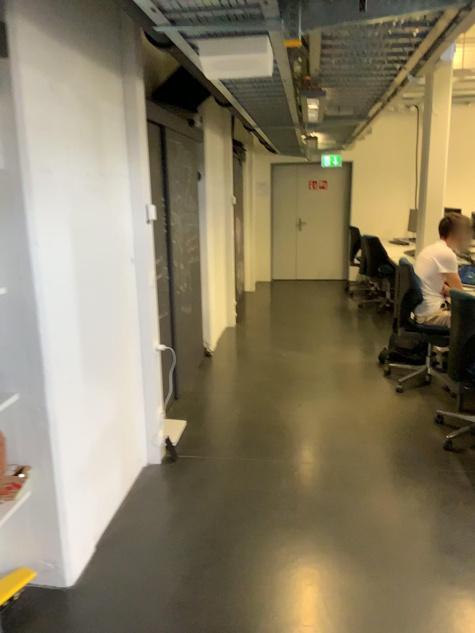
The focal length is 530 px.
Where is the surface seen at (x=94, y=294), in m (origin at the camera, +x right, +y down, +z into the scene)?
(-0.64, -0.07, 2.37)

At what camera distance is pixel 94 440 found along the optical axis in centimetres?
239

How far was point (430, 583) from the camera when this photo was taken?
7.05ft

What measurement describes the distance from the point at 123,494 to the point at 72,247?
1.39m

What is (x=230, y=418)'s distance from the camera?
3.75 m

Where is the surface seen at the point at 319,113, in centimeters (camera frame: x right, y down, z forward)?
(60, -143, 385)

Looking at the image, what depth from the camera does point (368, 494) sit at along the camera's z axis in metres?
2.78

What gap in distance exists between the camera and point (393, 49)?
2230 mm

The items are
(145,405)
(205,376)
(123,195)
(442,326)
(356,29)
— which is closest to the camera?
(356,29)

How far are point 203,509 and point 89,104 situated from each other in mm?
2004

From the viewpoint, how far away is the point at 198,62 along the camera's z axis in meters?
1.99

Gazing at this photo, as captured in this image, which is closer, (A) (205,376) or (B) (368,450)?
(B) (368,450)

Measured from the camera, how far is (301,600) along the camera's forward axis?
207 cm

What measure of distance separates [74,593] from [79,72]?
213cm

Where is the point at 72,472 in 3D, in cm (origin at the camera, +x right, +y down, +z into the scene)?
(-67, 66, 215)

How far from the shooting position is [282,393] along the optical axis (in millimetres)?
4207

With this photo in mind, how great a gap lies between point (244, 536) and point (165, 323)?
70.2 inches

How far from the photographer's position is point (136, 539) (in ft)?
8.09

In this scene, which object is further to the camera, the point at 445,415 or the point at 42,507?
the point at 445,415

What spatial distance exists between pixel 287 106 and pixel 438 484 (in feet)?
7.84

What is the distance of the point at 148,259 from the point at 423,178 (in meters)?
2.95

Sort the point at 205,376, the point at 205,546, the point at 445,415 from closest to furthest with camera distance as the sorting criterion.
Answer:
the point at 205,546 < the point at 445,415 < the point at 205,376

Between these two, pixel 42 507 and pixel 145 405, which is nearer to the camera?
pixel 42 507
